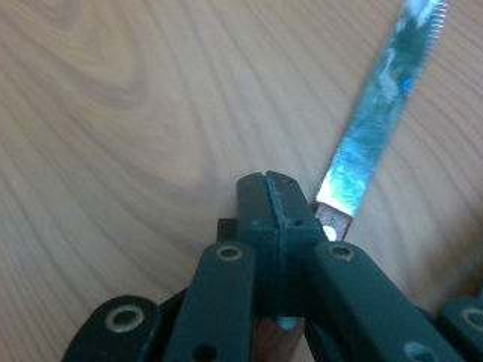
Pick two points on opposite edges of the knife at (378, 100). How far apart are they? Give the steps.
Real span ≈ 1.6 cm
Edges: (363, 93), (402, 111)
Span in the image = √((402 − 363)² + (111 − 93)²) = 43 px
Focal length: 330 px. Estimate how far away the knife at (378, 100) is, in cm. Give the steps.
Depth = focal length × real span / span in the image = 330 × 1.6 / 43 = 12.3 cm
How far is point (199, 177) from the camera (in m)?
0.117
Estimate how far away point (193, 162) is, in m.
0.118
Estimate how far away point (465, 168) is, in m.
0.113
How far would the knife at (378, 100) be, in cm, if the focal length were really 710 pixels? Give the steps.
Depth = focal length × real span / span in the image = 710 × 1.6 / 43 = 26.4 cm
